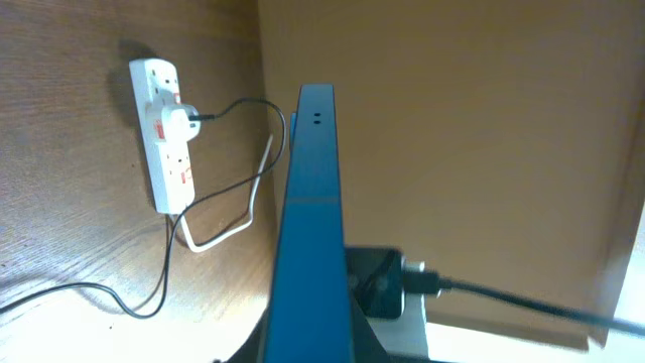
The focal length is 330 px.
[INFO] dist pixel [259, 227] to pixel [561, 203] (centimeters): 67.3
[INFO] pixel [259, 227] camera depth (centimeters): 80.9
[INFO] farther item, pixel [258, 285] vs pixel [127, 54]: pixel [258, 285]
[INFO] pixel [344, 68] depth value (centimeters): 73.8
[INFO] pixel [344, 68] ↔ pixel [258, 285] distance (centimeters): 56.3
[INFO] pixel [369, 107] distance from viewpoint (centimeters): 74.4
[INFO] depth of pixel [561, 203] (centimeters): 67.8
